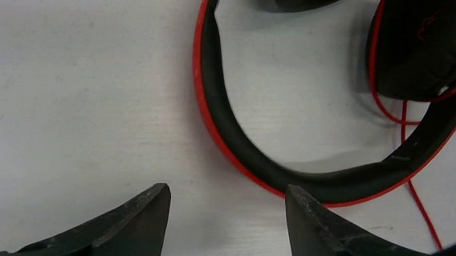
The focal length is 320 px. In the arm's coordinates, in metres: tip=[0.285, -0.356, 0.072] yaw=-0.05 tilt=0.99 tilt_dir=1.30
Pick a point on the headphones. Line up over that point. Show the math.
Headphones: at (433, 45)
Spot straight below the gripper: (202, 188)
Gap right in the picture ~ 0.104 m
Gap up in the picture ~ 0.075 m
Picture right, in the arm's axes = (cos(yaw), sin(yaw)) = (cos(-0.05), sin(-0.05)) = (0.999, -0.050)
Picture up, in the arm's axes = (-sin(yaw), cos(yaw)) = (0.050, 0.999)
Move = gap right * picture right + gap up * picture up = 0.104 * (0.999, -0.050) + 0.075 * (0.050, 0.999) = (0.108, 0.070) m
Goal = tip + move = (0.285, -0.356) + (0.108, 0.070) = (0.393, -0.286) m
Length of the move = sqrt(0.108**2 + 0.070**2) = 0.129 m
Already lined up (within 0.02 m)? 0.129 >= 0.02, so no
